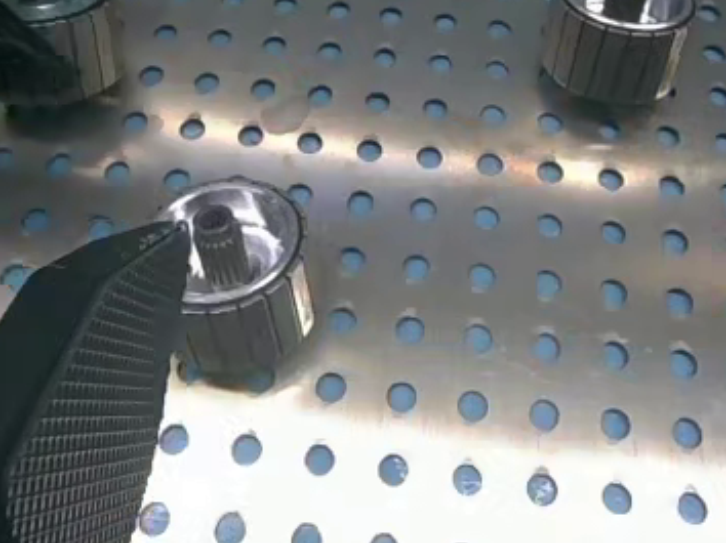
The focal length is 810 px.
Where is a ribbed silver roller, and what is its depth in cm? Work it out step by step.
Position in the image: (618, 21)
Endpoints: (549, 17), (681, 47)
Apparent span = √((681 − 549)² + (47 − 17)²) = 135 px
Actual span ≈ 3.5 cm
Depth = focal length × actual span / apparent span = 810 × 3.5 / 135 = 21.0 cm
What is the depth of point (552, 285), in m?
0.202
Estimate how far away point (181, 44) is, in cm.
24.3
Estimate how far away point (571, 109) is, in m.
0.233
